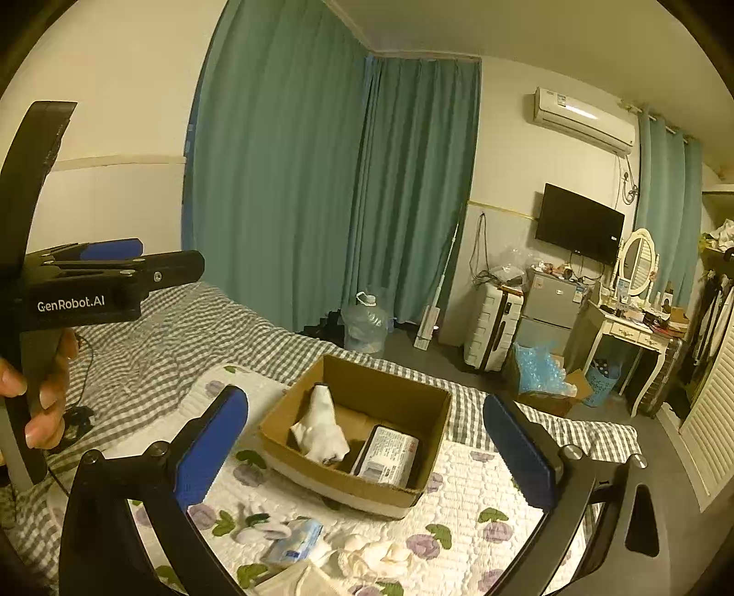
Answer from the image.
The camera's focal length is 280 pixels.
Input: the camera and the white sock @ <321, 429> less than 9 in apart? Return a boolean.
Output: false
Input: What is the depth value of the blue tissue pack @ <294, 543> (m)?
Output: 0.232 m
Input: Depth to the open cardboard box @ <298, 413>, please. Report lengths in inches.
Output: 16.4 in
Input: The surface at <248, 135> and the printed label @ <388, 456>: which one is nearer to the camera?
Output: the printed label @ <388, 456>
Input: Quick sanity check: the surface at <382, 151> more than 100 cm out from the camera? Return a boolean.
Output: true
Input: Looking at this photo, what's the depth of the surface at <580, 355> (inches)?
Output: 64.8 in
